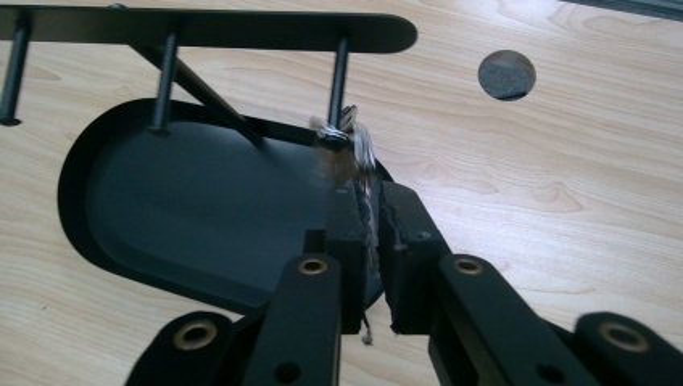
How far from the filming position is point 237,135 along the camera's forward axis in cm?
32.2

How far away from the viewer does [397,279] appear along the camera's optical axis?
8.0 cm

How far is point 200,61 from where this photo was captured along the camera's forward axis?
343 mm

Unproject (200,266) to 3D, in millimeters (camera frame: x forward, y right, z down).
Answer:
(302, -121, 64)

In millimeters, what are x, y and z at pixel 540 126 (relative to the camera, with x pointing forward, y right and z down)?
(299, 171, -57)

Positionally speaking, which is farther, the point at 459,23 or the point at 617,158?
the point at 459,23

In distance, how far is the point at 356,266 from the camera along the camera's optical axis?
3.10 inches

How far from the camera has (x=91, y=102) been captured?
0.349 metres

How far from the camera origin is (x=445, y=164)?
301 mm

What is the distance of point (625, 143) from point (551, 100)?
68 millimetres

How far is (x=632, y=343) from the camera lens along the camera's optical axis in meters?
0.054

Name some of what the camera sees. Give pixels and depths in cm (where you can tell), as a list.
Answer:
- end peg (339, 76)
- tray (186, 200): 31.5 cm
- small pale feathery trinket (348, 143)

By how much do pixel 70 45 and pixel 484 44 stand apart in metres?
0.419

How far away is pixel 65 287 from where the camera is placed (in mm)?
313

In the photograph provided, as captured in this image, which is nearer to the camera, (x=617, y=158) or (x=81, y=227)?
(x=617, y=158)

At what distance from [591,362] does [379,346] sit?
244mm

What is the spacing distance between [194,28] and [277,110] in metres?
0.183

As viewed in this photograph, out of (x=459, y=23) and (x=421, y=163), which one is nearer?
(x=421, y=163)
